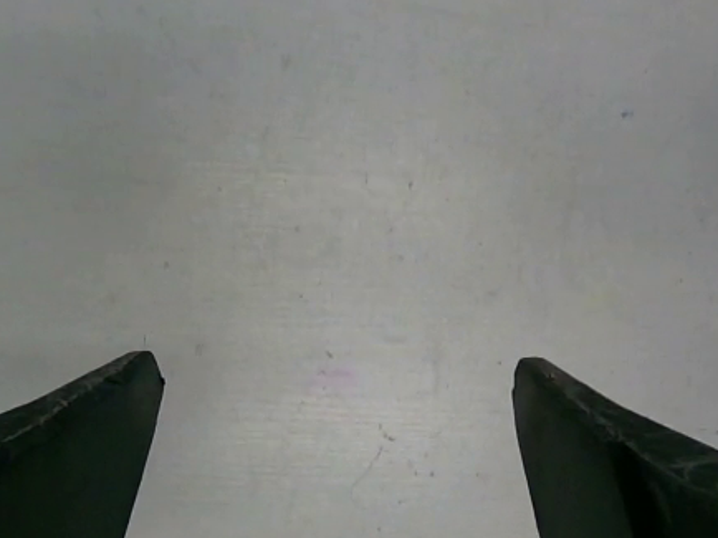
> Find the depth of the point at column 447, row 313. I need it in cm. Digits only.
35.4
> What depth does the camera see the point at column 374, row 96 at in cm? Digits only.
34.2
> How far back from the lens is the point at column 174, row 487 in cm? Digits only.
32.6
> what depth is the point at column 409, row 191 at
I need it in cm. Digits only.
34.8
